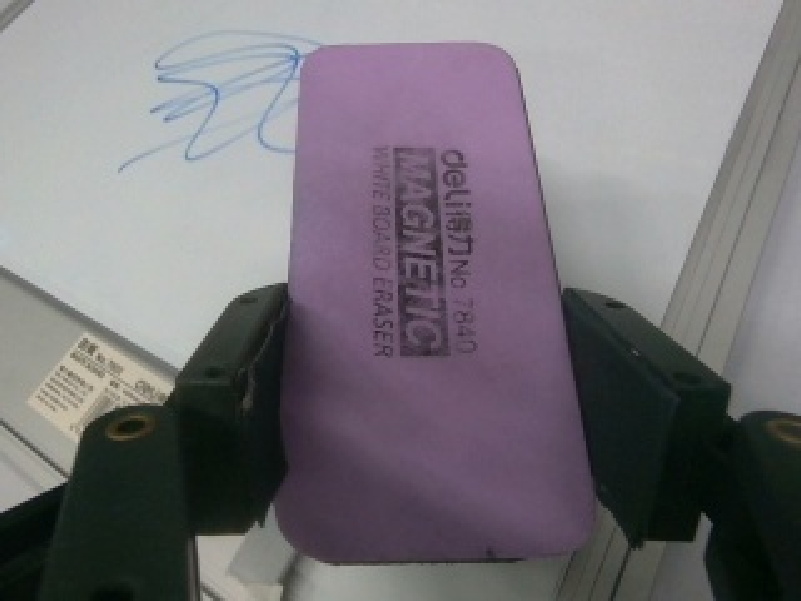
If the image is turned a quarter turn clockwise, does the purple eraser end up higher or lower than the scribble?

Lower

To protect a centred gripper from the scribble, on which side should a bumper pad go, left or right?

Left

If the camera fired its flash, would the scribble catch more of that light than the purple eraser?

No

